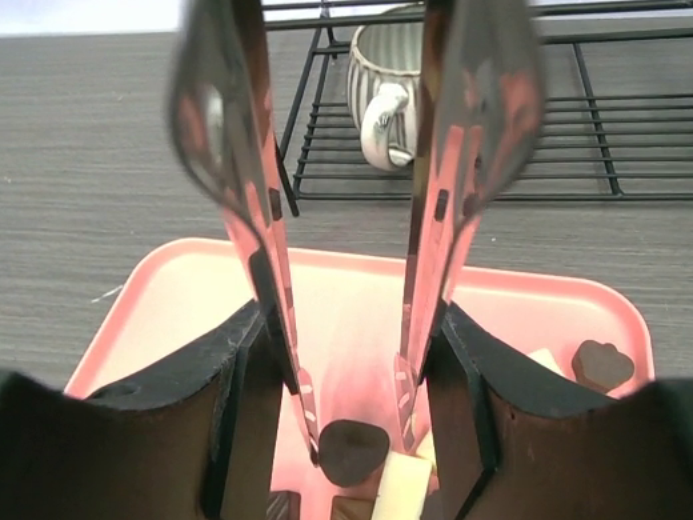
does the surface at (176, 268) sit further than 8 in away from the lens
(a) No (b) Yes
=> (b) Yes
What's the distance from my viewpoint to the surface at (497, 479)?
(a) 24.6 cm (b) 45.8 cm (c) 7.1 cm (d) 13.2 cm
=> (c) 7.1 cm
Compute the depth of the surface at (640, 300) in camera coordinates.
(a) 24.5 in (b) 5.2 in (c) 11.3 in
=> (c) 11.3 in
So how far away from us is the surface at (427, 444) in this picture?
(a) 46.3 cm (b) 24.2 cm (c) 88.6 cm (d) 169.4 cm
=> (b) 24.2 cm
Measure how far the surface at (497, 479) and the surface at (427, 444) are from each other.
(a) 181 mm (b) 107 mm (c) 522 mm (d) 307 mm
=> (a) 181 mm
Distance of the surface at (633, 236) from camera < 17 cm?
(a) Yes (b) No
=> (b) No
